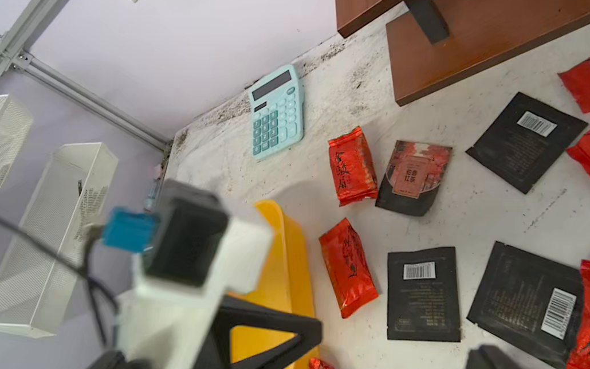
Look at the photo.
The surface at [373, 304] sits 46.0 cm from the camera.
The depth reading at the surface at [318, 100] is 66.4 cm.
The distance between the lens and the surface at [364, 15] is 41.0 cm.
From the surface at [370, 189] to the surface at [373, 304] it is 13.2 cm.
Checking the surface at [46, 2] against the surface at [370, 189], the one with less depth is the surface at [370, 189].
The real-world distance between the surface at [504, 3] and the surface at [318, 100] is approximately 30.7 cm.
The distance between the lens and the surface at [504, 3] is 46.6 cm.
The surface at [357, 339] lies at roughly 45.6 cm from the camera.
